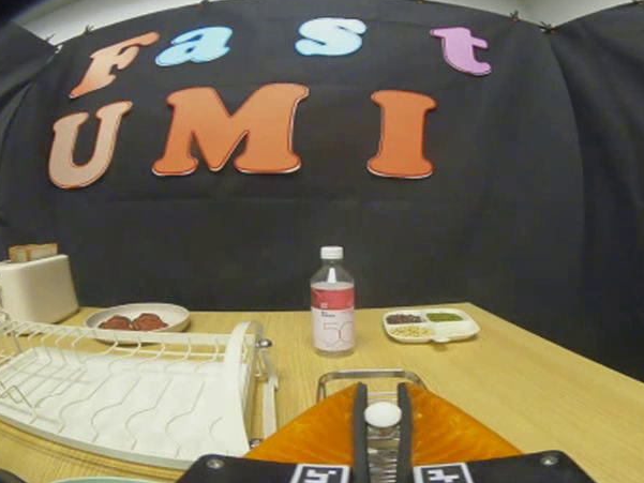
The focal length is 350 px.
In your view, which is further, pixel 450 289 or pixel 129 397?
pixel 450 289

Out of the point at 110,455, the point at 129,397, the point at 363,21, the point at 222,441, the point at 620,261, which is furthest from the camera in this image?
the point at 363,21

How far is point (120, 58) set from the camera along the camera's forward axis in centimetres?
73.3

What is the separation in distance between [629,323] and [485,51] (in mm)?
920

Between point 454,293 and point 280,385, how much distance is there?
0.548m

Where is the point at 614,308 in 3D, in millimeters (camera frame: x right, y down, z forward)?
(742, 186, 651)

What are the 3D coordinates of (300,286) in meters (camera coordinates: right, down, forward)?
(-0.049, 0.114, 0.774)

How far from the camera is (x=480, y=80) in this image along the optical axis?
0.762m

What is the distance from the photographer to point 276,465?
0.222 ft

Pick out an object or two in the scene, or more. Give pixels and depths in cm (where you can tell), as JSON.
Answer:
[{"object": "white toaster", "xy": [30, 287]}, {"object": "small wire basket", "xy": [369, 374]}, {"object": "table", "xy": [588, 413], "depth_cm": 23.5}, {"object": "divided snack tray", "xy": [431, 325], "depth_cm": 56.8}, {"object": "water bottle", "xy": [332, 301]}, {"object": "spoon", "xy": [382, 414]}]

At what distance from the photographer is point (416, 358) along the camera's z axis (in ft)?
1.485

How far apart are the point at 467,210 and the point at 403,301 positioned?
0.960 ft

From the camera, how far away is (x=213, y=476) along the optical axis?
61mm

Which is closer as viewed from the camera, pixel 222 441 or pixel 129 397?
pixel 222 441

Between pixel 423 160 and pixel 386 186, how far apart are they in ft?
0.386

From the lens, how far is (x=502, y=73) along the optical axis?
761 mm

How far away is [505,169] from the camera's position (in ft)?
2.531

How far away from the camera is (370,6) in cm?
74.5
